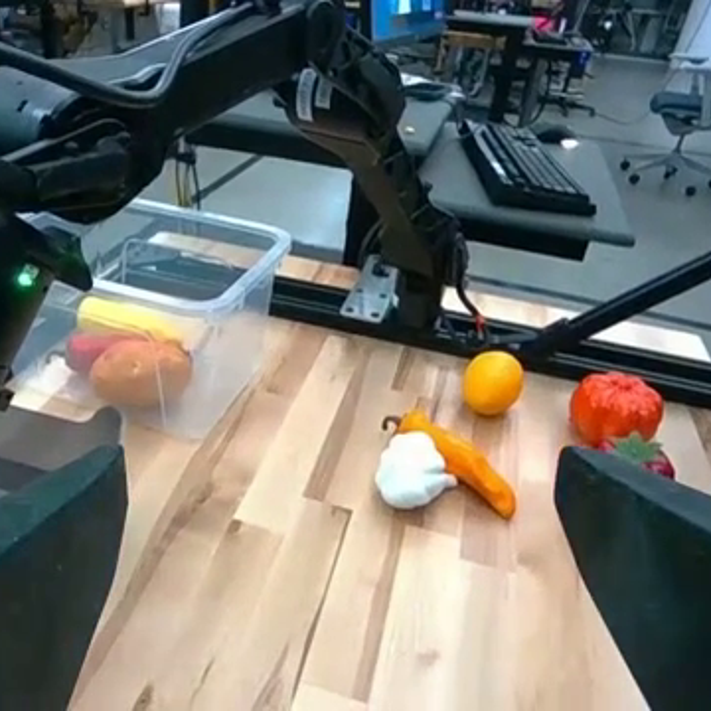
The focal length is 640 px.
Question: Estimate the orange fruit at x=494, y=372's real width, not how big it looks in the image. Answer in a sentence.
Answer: My estimate is 0.056 metres.

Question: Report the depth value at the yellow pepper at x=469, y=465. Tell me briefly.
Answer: About 0.534 metres from the camera.

